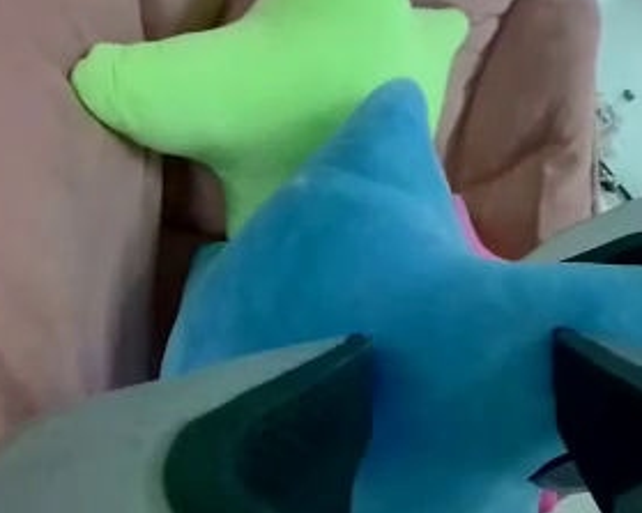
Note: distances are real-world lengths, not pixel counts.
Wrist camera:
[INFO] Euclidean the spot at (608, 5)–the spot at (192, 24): 484.8 cm
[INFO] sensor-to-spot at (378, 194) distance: 14.0 cm
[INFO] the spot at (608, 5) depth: 241.9 cm
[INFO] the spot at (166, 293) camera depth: 29.9 cm
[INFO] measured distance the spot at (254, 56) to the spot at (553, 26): 42.5 cm
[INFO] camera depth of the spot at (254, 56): 20.4 cm
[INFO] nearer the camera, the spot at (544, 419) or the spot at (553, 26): the spot at (544, 419)
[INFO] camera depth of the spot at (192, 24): 24.4 cm
